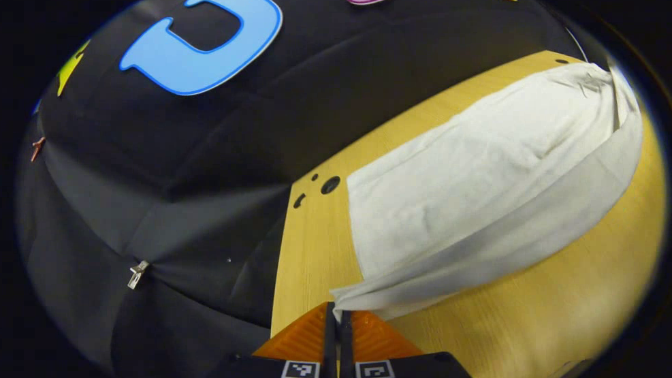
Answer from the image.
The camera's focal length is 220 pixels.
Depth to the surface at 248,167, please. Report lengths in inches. 21.0
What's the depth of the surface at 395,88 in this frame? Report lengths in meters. 0.431
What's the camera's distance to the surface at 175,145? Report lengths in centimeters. 40.9
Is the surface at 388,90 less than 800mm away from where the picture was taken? yes
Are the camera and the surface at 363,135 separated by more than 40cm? yes
